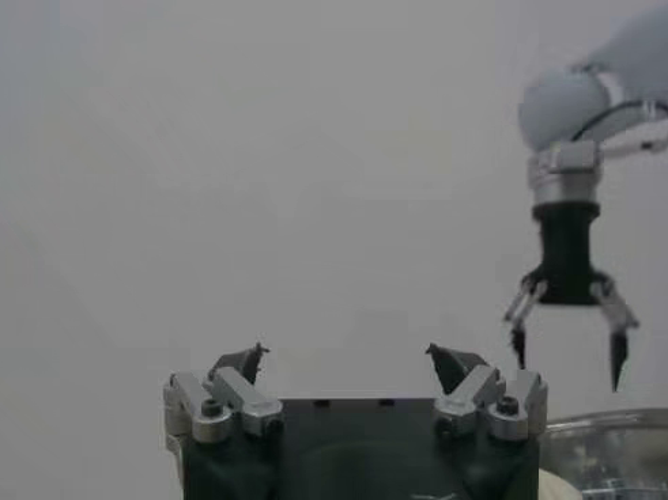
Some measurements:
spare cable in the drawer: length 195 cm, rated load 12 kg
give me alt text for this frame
Two robot grippers against a plain grey background, one close up and one hanging at the right.

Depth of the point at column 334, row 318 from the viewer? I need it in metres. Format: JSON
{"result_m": 0.696}

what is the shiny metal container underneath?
the other robot arm's gripper

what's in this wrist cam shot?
A black and silver gripper in the foreground faces a plain grey wall, with a second robot arm hanging at the right above part of a shiny metal container.

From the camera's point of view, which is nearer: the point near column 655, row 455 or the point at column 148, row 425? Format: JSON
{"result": "point near column 655, row 455"}

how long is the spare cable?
195 cm

